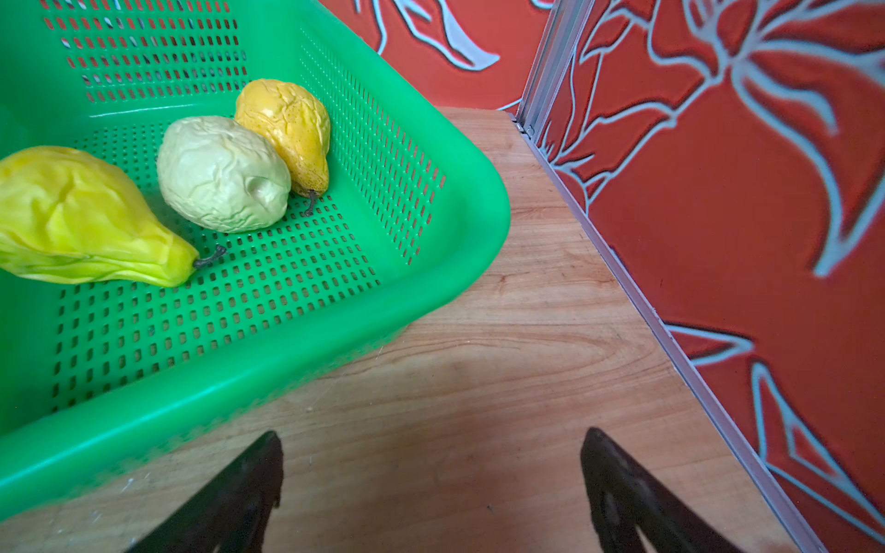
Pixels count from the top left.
How far is the green basket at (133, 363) displaced sideways from the gripper fingers?
6.1 inches to the left.
gripper pushed 4.2 inches where it points... still short of the green basket? Write 1 for yes and 0 for no.
0
